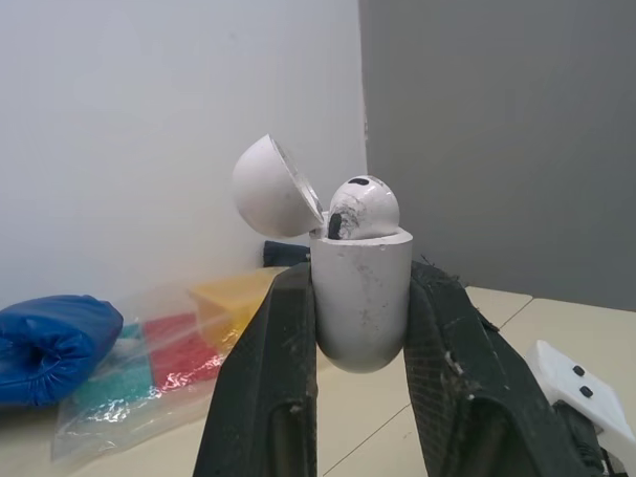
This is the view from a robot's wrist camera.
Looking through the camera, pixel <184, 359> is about 42.6 cm away.
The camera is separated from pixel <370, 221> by 7.8 cm.
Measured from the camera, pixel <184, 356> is 42.9 cm away.
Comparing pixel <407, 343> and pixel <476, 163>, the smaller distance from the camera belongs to pixel <407, 343>.
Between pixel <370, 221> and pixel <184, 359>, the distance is 40.0 cm.
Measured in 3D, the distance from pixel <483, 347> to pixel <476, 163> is 78.9 cm.
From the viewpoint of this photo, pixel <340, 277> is 7.6 cm away.
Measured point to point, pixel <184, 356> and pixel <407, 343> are 39.4 cm apart.
